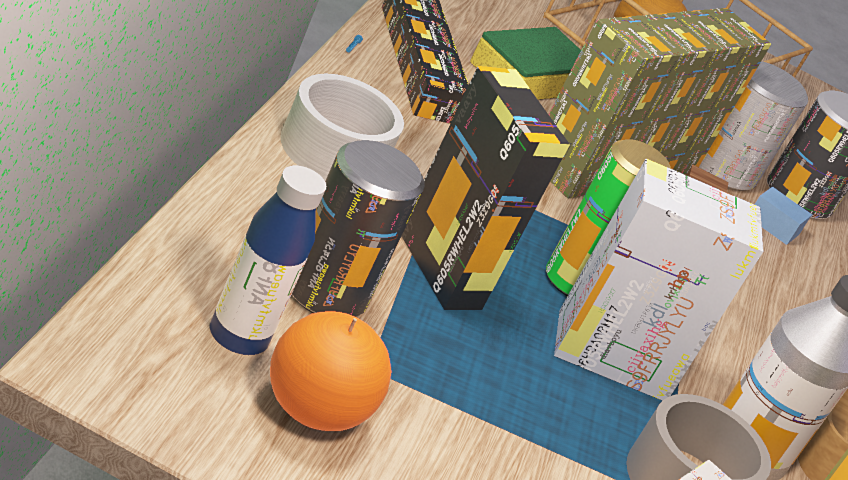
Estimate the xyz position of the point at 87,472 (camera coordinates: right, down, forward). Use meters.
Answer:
(-0.394, 0.272, 1.869)

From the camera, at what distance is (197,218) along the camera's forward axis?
1.202 metres

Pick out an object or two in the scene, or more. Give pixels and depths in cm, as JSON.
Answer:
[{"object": "box", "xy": [653, 88], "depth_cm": 139.5}, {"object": "bottle", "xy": [268, 264], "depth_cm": 105.5}]

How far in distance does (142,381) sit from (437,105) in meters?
0.493

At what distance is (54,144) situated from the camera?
1.311 m

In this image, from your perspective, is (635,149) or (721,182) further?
(721,182)

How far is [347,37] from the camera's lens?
4.959 feet

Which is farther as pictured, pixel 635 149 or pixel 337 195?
pixel 635 149

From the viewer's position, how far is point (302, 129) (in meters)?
1.297

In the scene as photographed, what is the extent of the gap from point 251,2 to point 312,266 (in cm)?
62.9

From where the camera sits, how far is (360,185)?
109.9 centimetres

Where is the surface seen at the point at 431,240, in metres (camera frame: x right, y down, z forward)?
(0.006, 0.000, 1.246)

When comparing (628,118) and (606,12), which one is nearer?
(628,118)

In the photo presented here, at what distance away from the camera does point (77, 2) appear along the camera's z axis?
1.191 metres

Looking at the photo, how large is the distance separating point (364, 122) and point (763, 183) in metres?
0.461

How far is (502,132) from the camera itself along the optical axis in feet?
3.834

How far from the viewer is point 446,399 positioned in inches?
45.12

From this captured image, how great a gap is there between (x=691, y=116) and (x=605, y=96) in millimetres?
131
